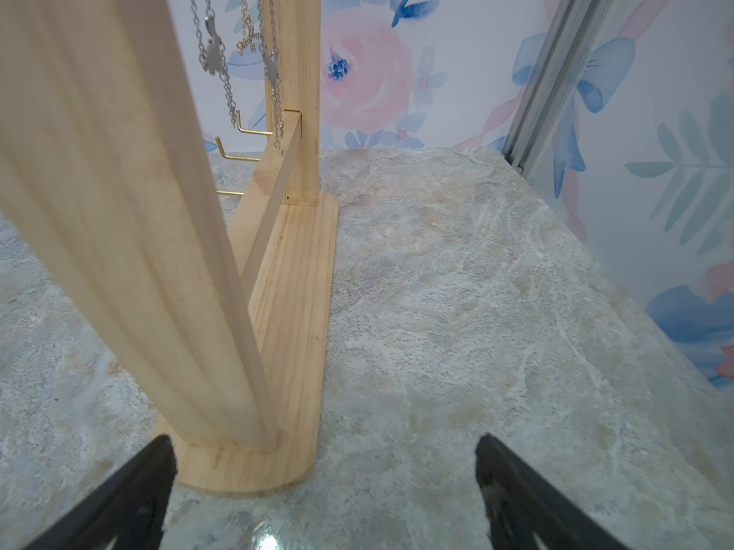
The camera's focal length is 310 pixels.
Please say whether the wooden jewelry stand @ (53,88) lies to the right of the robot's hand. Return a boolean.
False

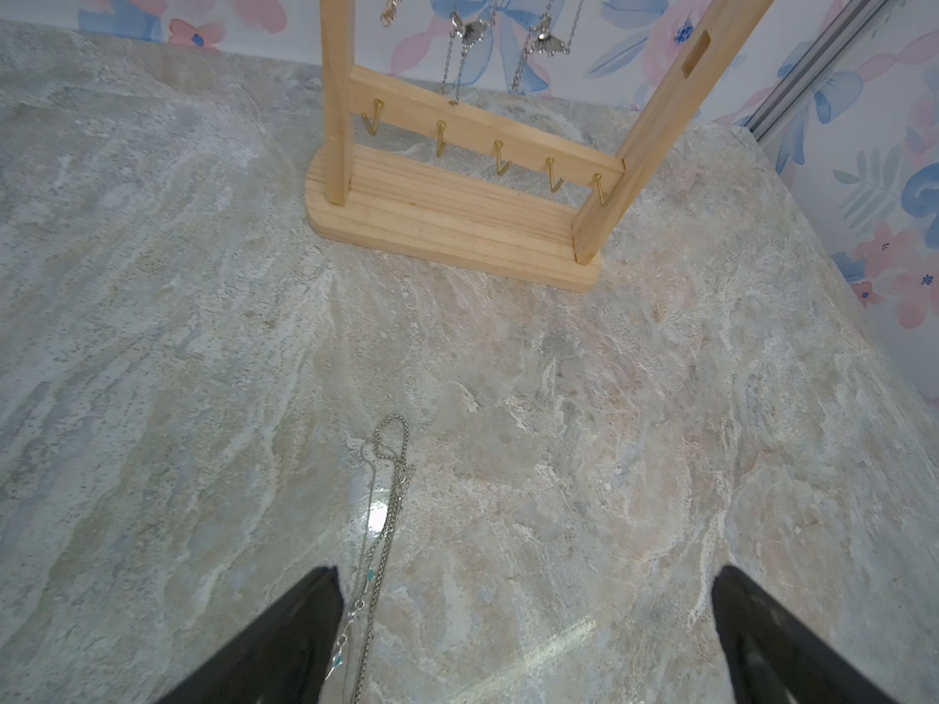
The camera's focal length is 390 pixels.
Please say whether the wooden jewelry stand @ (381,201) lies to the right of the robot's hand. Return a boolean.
False

